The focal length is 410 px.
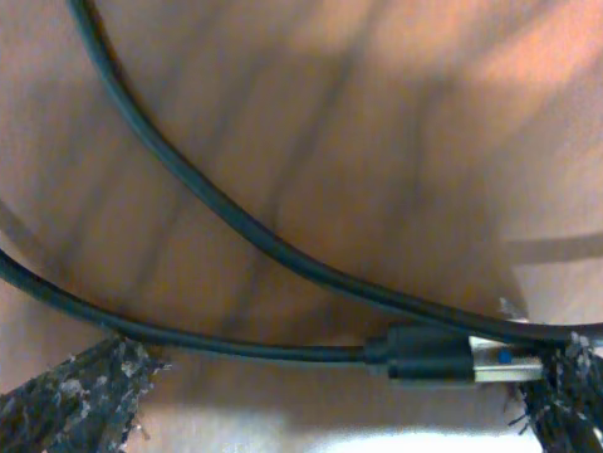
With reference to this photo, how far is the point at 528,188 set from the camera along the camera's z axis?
0.308ft

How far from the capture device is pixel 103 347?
0.300 ft

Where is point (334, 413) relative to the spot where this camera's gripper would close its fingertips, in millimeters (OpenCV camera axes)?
(4, 11, 4)

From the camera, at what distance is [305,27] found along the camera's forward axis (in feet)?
0.313

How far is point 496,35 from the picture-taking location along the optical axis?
93 millimetres

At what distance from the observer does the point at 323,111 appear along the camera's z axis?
0.096 metres

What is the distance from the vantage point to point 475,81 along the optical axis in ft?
0.307

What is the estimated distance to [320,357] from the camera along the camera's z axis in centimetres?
9.5

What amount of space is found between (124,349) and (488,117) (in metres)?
0.100

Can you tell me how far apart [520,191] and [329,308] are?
0.175 feet

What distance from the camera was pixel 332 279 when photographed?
0.313ft

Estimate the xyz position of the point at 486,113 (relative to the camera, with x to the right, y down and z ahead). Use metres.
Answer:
(0.044, -0.027, 0.094)

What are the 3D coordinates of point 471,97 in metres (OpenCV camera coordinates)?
(0.040, -0.030, 0.094)

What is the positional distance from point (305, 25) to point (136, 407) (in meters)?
0.100

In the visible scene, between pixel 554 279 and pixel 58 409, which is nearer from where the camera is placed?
pixel 58 409

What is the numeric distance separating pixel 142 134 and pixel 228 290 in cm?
4.2

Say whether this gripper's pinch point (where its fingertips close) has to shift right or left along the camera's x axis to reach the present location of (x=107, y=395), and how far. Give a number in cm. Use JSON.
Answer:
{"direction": "left", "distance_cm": 4.5}

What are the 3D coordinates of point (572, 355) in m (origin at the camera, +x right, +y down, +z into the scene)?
(0.054, 0.026, 0.078)

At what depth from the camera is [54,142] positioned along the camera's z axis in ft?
0.328

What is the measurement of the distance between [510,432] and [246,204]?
8.5 centimetres

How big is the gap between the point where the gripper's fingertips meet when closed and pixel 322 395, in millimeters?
8

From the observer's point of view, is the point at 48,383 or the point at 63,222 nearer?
the point at 48,383

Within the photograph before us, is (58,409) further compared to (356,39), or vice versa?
(356,39)

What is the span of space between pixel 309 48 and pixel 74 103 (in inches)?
2.27
